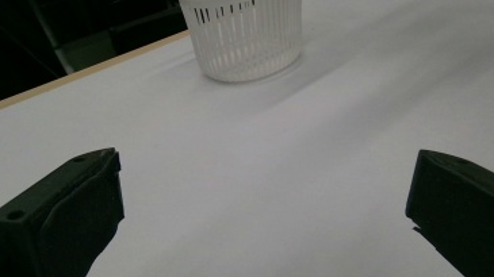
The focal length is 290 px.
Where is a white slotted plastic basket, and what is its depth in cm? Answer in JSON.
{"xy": [244, 37], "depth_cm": 29.0}
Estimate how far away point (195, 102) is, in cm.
30.6
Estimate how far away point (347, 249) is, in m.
0.160
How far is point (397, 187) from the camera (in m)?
0.187
